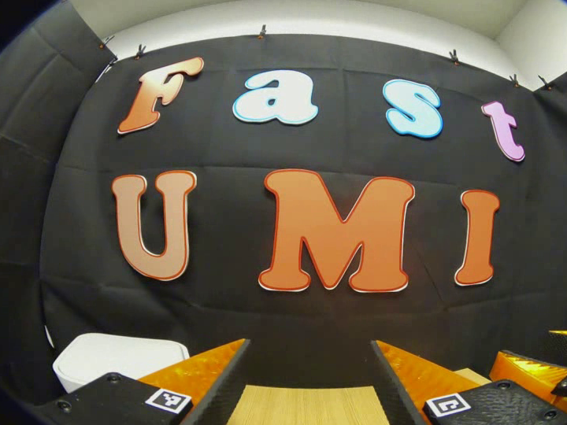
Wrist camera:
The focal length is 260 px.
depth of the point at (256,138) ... 0.682 m
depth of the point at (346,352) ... 0.586 m
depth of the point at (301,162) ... 0.659 m
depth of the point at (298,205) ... 0.616 m
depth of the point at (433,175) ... 0.601 m
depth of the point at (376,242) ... 0.592 m
